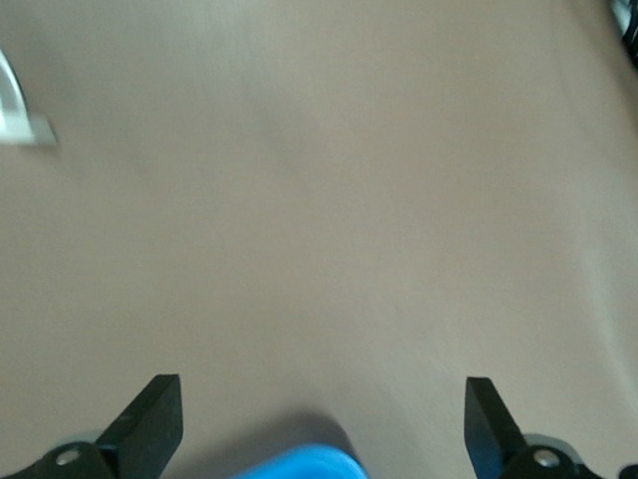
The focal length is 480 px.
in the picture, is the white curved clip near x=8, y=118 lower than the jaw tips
no
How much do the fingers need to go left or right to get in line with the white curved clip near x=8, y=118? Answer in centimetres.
left 20.4
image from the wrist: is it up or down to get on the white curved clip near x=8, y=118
up
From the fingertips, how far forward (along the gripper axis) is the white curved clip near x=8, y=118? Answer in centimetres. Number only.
14.2
